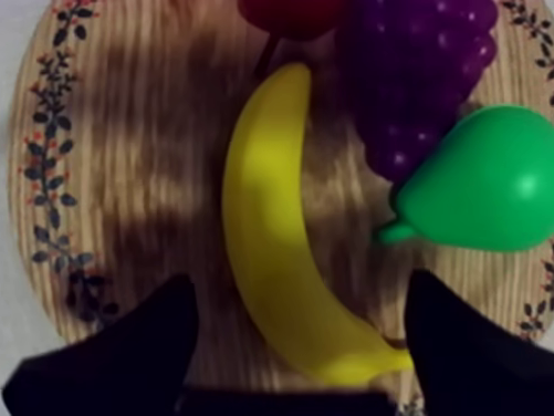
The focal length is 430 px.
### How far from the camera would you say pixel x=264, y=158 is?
I'd estimate 6.0 inches.

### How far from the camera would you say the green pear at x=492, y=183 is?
I'd estimate 5.8 inches.

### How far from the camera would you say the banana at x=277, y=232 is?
I'd estimate 6.0 inches.

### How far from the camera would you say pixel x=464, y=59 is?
I'd estimate 5.9 inches.

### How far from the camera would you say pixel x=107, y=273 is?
I'd estimate 6.7 inches.

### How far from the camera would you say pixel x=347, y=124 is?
I'd estimate 7.5 inches.

